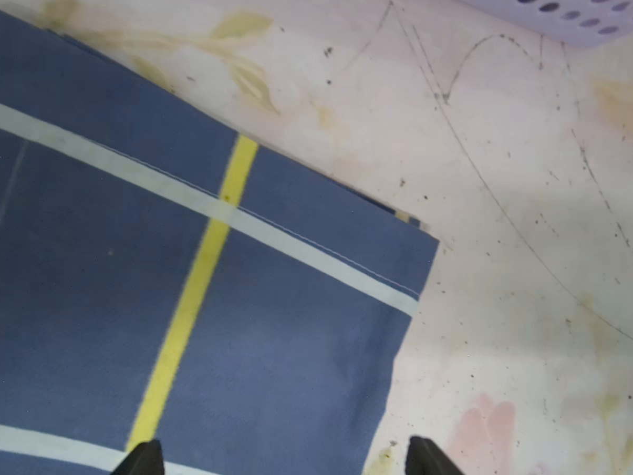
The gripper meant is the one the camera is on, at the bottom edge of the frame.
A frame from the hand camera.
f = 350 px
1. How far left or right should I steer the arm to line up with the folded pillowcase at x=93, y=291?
7.4 cm to the left.
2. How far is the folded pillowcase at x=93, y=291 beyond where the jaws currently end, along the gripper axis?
About 5.5 cm.
